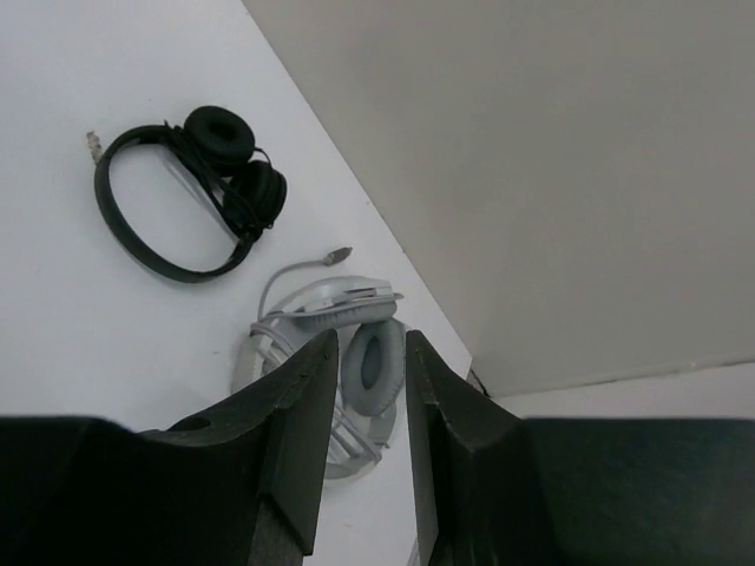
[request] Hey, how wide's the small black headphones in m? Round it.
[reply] 0.16
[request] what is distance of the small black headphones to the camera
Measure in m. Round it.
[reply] 0.43
